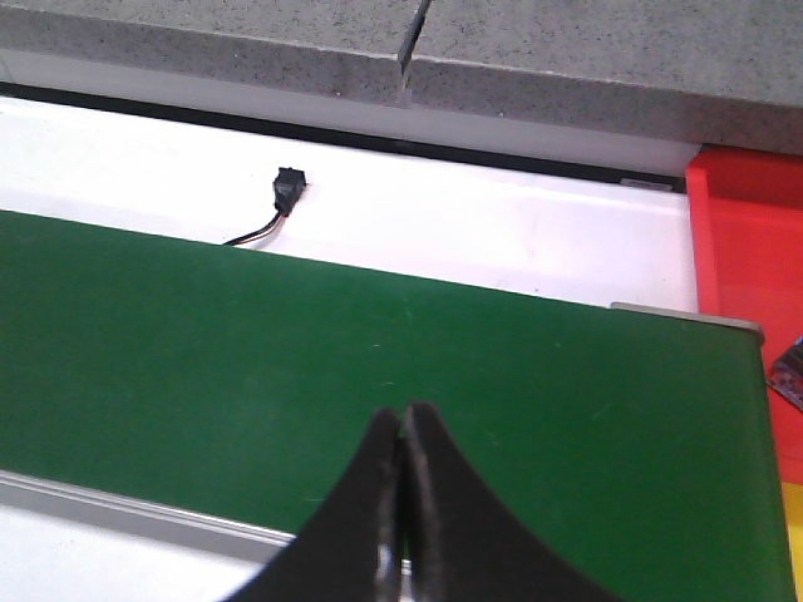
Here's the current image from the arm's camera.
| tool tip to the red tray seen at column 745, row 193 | 447 millimeters |
